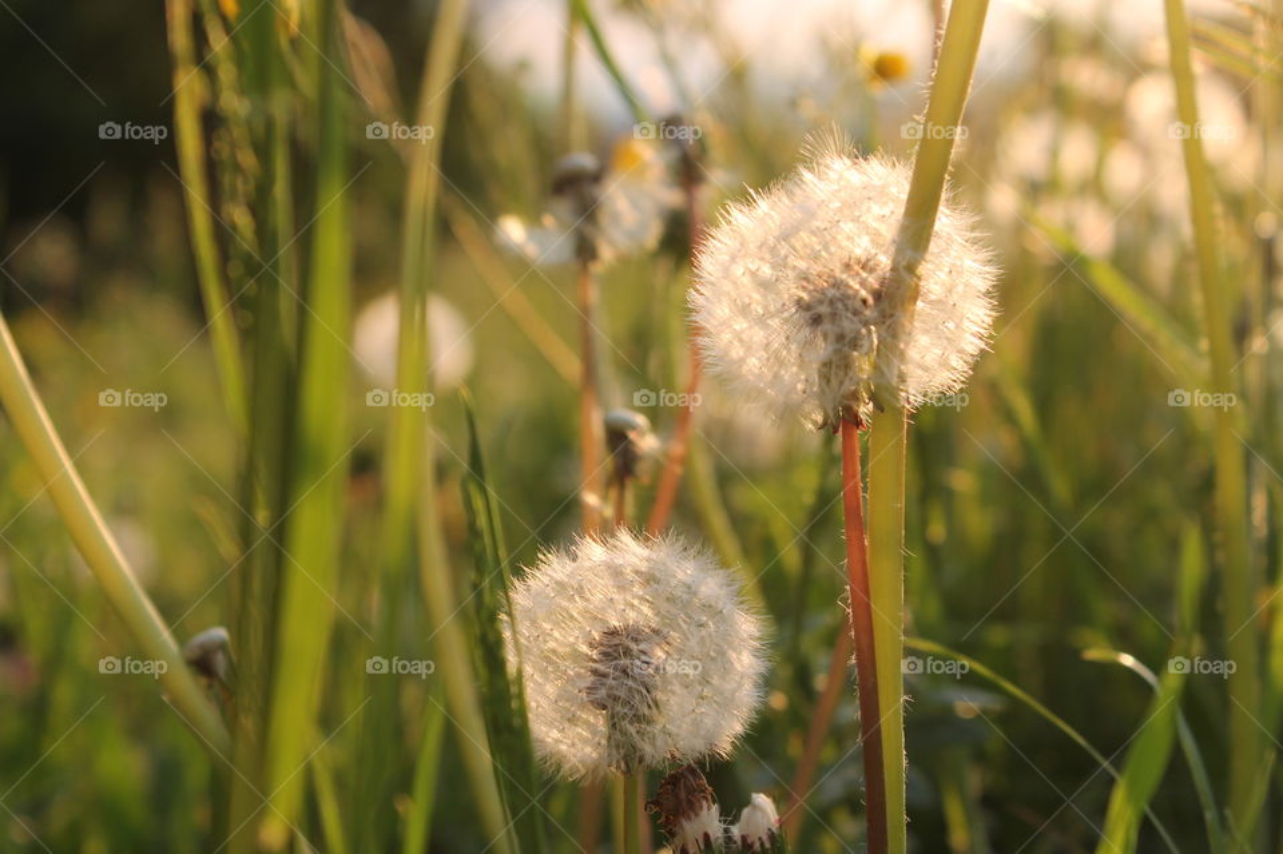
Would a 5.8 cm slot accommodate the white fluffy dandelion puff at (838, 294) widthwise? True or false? True.
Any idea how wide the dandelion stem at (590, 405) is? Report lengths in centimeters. 0.4 cm.
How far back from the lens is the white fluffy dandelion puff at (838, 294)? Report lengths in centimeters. 25.4 cm.
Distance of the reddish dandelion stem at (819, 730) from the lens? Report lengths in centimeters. 32.4 cm.
